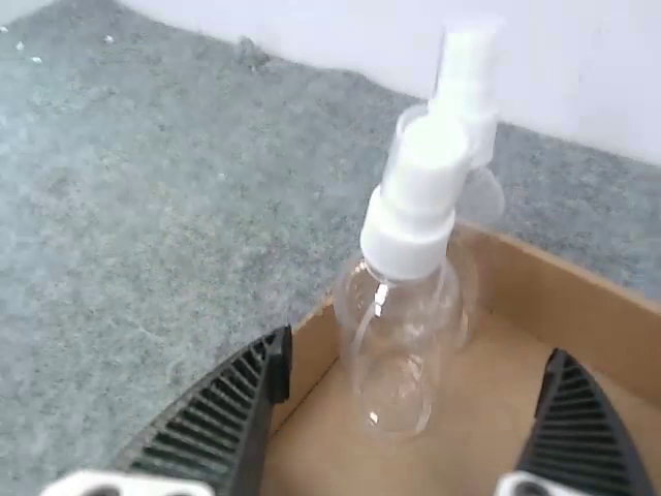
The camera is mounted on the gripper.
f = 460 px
Is the point at (435,404) more remote from the camera than the point at (592,141)? No
Is the cardboard box at pixel (578,301) more remote from the camera than the point at (610,104)? No
Is the point at (538,343) more remote from the camera than the point at (273,206)? No
